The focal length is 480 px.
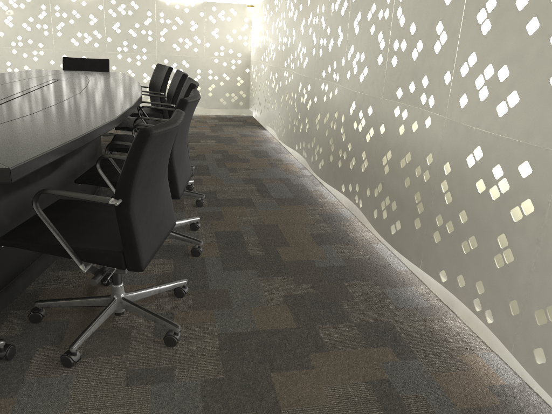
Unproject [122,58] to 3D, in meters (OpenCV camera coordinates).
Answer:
(-1.90, -1.84, 5.93)

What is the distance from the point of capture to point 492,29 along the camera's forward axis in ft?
5.16

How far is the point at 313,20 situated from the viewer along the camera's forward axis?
3.52 metres

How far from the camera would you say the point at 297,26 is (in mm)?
3952

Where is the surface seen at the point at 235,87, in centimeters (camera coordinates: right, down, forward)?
(-54, -158, 631)

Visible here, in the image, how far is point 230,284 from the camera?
2.06 meters

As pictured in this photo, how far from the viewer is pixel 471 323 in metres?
1.83

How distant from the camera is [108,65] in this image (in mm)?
4527

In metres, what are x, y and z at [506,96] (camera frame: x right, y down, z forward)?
(0.72, -0.34, 1.49)

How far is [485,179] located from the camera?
160 cm

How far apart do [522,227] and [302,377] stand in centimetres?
82

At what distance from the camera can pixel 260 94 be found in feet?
18.5

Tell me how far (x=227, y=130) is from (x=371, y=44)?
3.18 metres

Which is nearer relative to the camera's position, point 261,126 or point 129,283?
point 129,283

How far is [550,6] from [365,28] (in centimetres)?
135

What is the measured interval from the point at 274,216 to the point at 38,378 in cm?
166

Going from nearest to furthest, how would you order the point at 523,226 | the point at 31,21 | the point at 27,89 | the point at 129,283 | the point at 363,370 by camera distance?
the point at 523,226
the point at 363,370
the point at 129,283
the point at 27,89
the point at 31,21

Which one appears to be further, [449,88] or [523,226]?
[449,88]

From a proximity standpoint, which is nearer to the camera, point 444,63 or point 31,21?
point 444,63

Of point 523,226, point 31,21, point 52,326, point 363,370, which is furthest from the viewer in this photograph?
point 31,21

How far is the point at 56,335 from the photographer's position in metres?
1.66

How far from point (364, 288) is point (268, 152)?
2607mm

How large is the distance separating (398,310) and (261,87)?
13.6 ft
